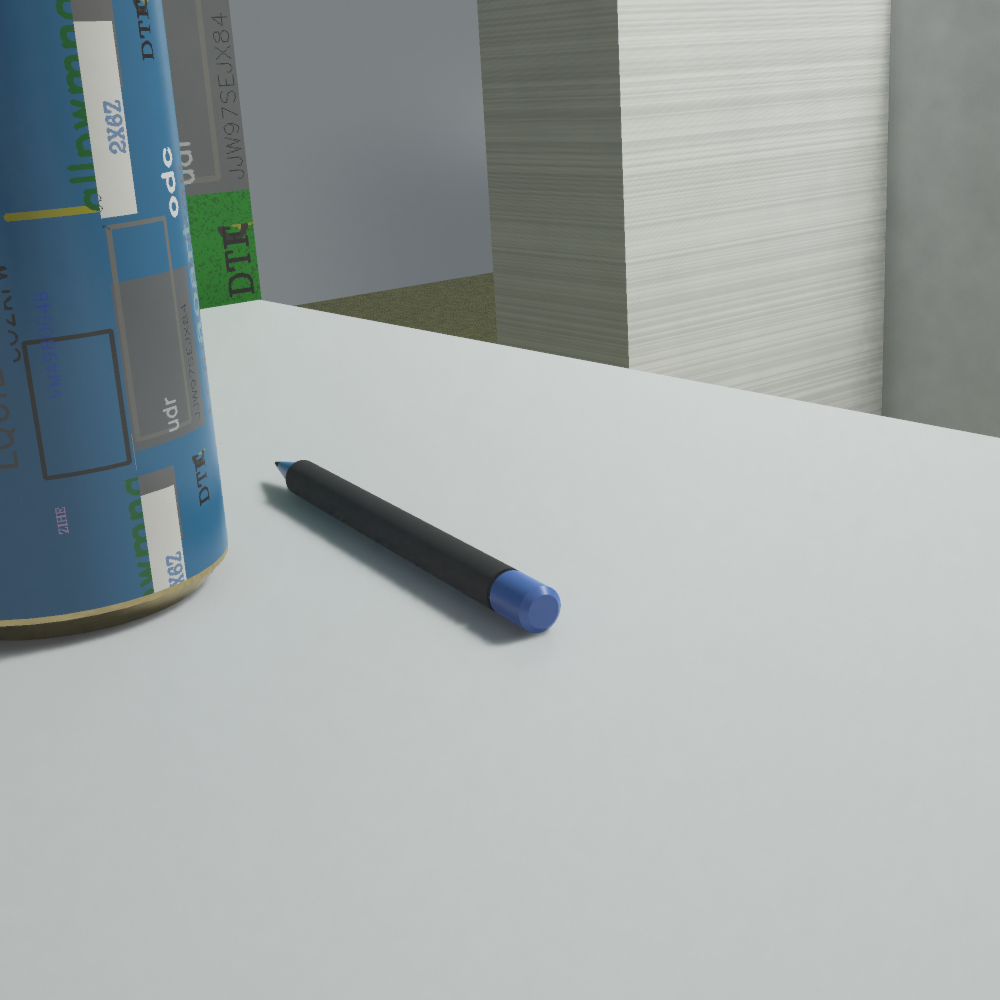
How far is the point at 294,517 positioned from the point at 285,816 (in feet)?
0.368

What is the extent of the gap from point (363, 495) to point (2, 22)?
0.325ft

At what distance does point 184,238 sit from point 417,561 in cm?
6.3

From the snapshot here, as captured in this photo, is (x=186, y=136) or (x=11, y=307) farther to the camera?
(x=186, y=136)

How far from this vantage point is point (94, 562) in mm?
207

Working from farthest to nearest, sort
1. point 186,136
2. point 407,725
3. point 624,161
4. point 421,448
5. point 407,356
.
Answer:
point 624,161 > point 186,136 > point 407,356 > point 421,448 > point 407,725

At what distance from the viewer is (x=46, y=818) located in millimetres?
159

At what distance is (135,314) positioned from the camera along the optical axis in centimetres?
20.3

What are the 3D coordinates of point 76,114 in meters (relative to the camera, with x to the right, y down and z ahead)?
(-0.058, -0.053, 0.191)

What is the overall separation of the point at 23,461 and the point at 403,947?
102 millimetres

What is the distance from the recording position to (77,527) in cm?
20.4

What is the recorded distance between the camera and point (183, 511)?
0.709ft

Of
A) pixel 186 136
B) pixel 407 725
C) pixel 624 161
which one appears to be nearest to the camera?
pixel 407 725

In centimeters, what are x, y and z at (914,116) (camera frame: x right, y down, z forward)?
(35.7, -33.0, 120.2)

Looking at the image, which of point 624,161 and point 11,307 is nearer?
point 11,307

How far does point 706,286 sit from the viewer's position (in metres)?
1.126

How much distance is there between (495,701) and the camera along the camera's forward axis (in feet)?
0.595

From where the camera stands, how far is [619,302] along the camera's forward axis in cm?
108.3

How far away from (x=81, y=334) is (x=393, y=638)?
0.062m

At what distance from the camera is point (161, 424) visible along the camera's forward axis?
21.0 cm

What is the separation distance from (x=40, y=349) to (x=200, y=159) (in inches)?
13.77

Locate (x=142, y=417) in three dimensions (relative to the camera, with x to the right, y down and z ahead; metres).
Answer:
(-0.053, -0.012, 0.207)

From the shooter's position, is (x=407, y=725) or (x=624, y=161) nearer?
(x=407, y=725)
